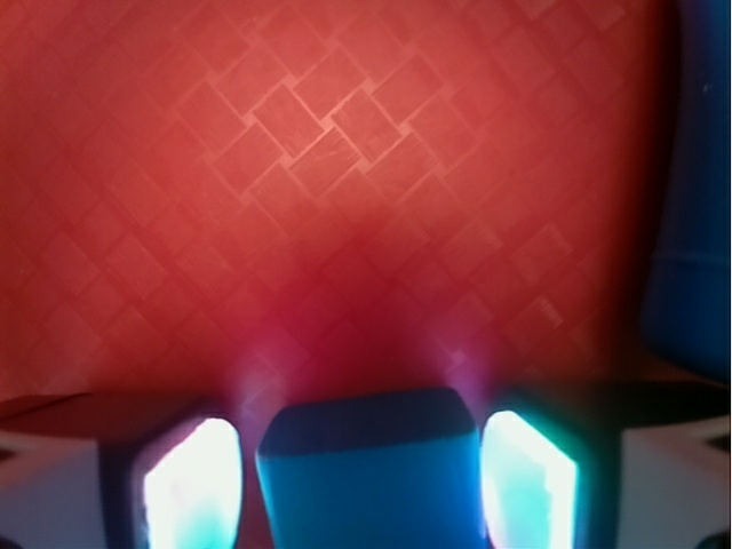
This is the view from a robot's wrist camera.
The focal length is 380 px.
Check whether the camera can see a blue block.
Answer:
Yes.
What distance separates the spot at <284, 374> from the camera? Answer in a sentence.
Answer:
It's about 2.7 inches away.
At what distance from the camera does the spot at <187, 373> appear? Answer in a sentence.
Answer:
The camera is 2.7 inches from the spot at <187, 373>.
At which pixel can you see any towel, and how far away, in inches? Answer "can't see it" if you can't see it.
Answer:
can't see it
